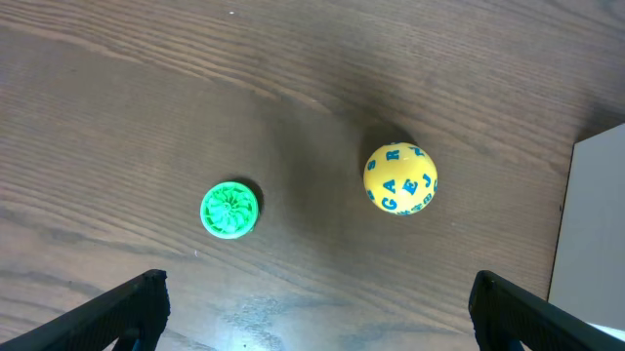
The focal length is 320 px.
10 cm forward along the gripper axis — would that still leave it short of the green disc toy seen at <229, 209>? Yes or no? yes
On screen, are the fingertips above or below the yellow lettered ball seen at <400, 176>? below
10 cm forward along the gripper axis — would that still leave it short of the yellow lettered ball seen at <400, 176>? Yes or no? yes
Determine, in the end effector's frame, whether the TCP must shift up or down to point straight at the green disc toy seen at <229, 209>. down
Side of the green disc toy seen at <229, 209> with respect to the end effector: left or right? left
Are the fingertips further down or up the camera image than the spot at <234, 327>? up
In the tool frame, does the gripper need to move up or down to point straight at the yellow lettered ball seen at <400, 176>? down
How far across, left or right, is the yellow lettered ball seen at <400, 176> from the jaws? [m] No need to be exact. right by 0.07 m
